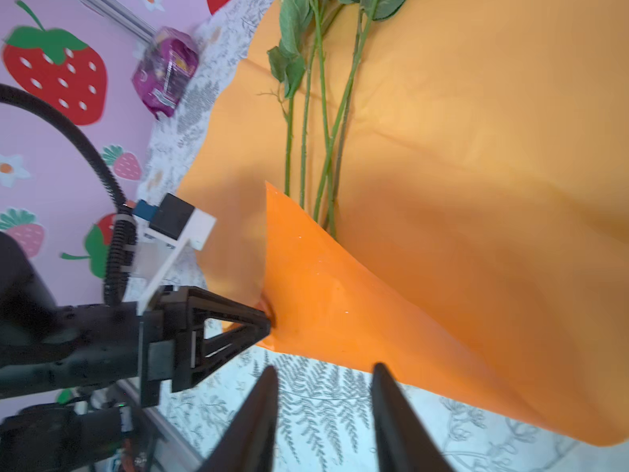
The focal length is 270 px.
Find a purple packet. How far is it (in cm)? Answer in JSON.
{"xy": [166, 68], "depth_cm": 53.7}
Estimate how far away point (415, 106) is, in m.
0.23
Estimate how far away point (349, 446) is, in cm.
21.1
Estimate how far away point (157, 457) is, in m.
0.36
